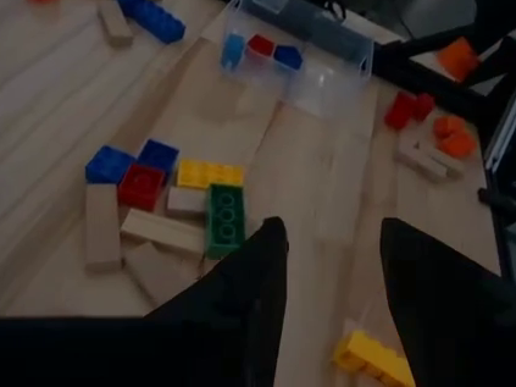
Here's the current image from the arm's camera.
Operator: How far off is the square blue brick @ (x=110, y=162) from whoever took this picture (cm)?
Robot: 35.7 cm
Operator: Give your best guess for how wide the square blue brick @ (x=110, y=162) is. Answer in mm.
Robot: 32 mm
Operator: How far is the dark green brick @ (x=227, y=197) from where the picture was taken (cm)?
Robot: 36.1 cm
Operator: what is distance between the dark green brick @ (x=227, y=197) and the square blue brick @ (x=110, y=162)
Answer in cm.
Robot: 11.1 cm
